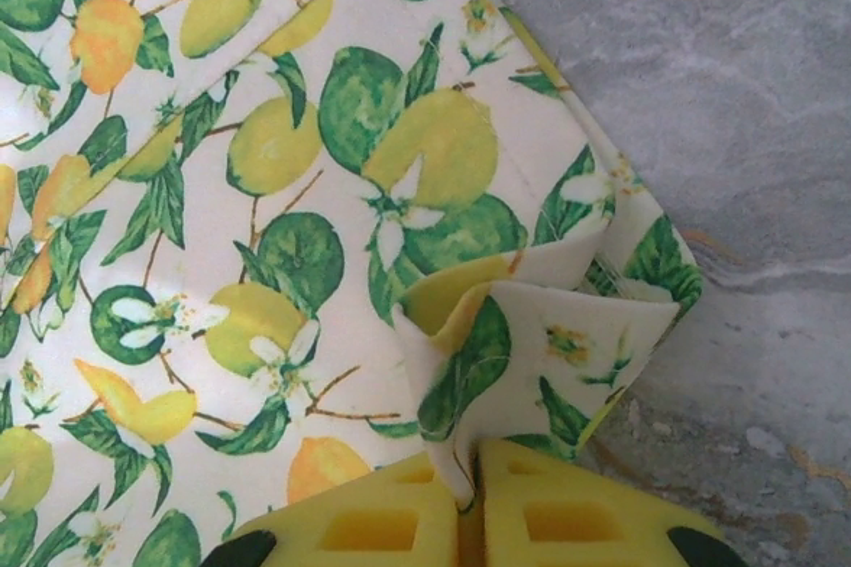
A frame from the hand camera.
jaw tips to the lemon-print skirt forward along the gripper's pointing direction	34mm
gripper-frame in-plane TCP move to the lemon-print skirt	left by 28mm, up by 28mm
